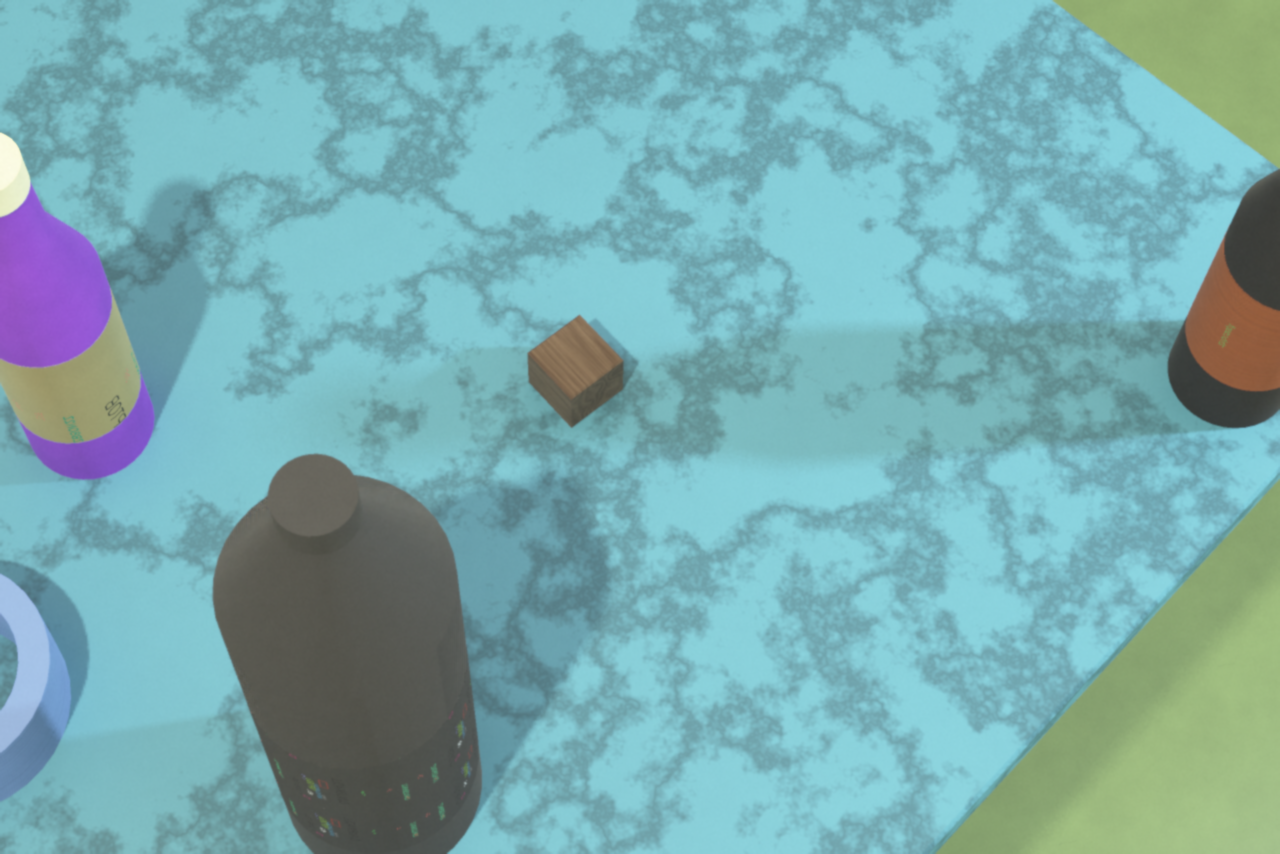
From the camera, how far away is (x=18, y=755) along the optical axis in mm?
1040

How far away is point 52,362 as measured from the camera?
3.371 feet

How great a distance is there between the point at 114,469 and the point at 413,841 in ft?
0.811

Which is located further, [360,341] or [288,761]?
[360,341]

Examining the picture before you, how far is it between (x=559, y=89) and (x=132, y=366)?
279 millimetres

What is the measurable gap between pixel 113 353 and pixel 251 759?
19.1 cm

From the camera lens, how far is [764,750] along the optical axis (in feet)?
3.547

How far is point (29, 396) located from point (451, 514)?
202 mm

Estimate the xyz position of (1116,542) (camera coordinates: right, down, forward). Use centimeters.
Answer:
(22.5, 5.4, 113.0)

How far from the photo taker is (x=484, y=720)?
1085mm

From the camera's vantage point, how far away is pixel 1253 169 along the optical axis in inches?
48.13

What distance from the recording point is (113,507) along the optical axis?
1.127 meters

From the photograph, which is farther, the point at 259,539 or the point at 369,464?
the point at 369,464

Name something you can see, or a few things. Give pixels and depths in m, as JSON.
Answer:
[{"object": "bottle", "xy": [353, 660], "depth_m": 0.833}]

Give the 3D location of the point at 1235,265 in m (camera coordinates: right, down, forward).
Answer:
(0.262, -0.071, 1.055)

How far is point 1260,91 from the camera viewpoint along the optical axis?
85.19 inches

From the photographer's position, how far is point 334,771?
3.006ft

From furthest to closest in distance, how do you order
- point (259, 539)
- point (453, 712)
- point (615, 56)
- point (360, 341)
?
point (615, 56)
point (360, 341)
point (453, 712)
point (259, 539)
